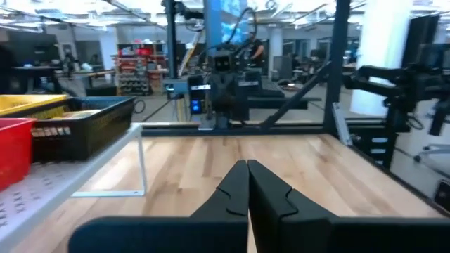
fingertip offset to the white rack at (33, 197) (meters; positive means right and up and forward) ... [-0.176, -0.066, 0.065]
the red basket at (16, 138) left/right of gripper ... left
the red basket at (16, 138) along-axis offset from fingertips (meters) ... 0.095
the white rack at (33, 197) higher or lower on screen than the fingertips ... lower
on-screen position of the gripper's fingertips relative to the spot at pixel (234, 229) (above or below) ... above
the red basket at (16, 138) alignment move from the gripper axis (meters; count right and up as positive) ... [-0.205, -0.024]
